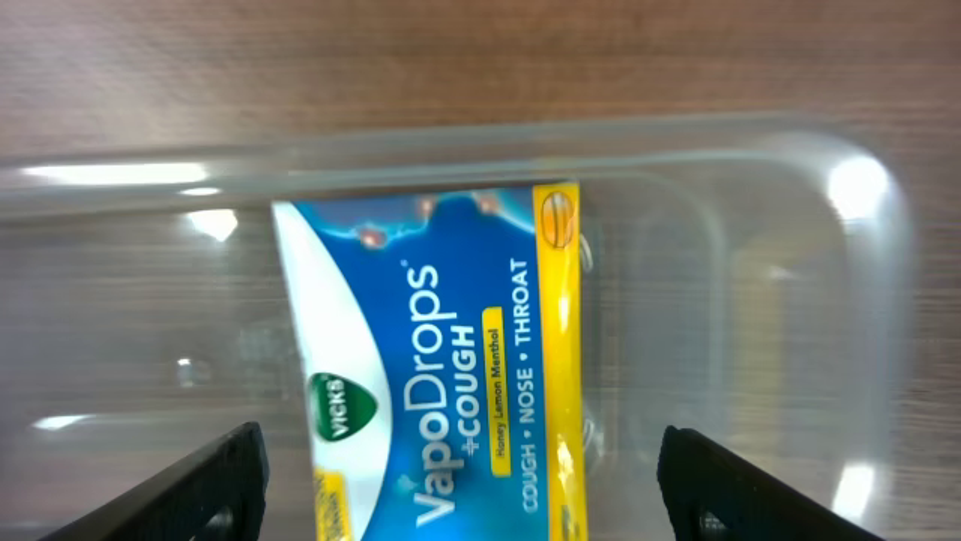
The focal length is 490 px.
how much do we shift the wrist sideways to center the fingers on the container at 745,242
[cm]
Right by 9.1 centimeters.
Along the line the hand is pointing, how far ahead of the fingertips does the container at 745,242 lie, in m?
About 0.082 meters.
